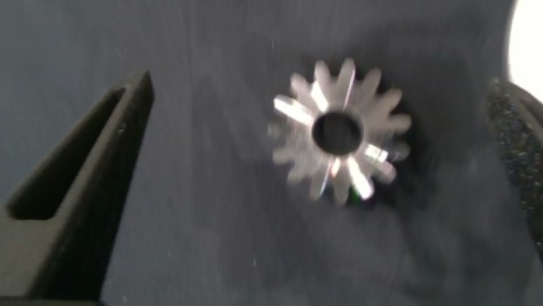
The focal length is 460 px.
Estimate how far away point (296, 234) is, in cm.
16.7
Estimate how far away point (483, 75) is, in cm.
15.1
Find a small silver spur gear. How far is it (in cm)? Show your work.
Position in the image: (339, 131)
Edges: (342, 66), (342, 203)
Apparent size = 203 - 66 = 137 px
Real size ~ 4.1 cm
Distance from the camera = focal length * real size / apparent size = 460 * 4.1 / 137 = 13.8 cm
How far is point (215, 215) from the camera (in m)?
0.171
